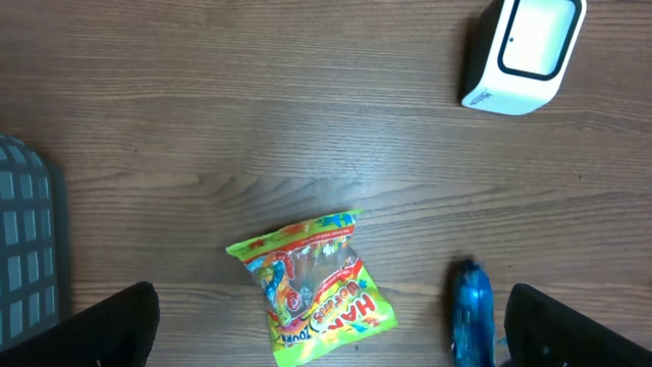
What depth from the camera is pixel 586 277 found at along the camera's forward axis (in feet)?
1.392

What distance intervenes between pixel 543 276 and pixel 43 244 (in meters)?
0.553

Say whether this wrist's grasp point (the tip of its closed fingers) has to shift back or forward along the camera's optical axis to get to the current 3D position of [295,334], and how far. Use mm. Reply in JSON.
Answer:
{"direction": "forward", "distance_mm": 248}

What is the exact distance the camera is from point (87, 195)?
0.360 meters

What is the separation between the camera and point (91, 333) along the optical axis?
0.067 metres

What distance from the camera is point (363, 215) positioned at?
0.394 meters

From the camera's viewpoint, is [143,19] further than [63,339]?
Yes

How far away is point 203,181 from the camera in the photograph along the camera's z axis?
1.230 ft

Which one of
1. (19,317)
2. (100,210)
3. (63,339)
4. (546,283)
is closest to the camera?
(63,339)

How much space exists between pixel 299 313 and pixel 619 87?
1.656 feet

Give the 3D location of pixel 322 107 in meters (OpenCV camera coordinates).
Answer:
(-0.007, -0.091, 0.393)

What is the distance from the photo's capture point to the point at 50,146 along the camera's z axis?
358 mm

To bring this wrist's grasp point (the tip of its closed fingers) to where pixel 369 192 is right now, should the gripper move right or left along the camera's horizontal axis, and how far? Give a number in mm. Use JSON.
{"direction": "right", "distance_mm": 50}

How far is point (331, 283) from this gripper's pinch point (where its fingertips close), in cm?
27.0

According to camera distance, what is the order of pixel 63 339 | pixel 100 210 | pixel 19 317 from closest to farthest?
pixel 63 339 → pixel 19 317 → pixel 100 210

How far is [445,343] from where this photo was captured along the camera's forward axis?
401mm

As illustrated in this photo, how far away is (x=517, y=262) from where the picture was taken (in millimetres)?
414

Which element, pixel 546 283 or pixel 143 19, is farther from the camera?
pixel 546 283

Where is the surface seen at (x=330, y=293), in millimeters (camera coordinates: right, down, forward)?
(3, 117, 356)

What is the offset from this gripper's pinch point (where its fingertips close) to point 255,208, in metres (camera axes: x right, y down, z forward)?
(-0.083, -0.006, 0.285)

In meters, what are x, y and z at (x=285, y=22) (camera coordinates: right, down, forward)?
(-0.050, -0.192, 0.390)

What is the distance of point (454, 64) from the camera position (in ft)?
1.353

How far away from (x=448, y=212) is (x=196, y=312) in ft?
1.044

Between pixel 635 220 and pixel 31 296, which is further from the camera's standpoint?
pixel 635 220

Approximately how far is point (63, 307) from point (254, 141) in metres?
0.265

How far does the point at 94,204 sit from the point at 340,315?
0.297 m
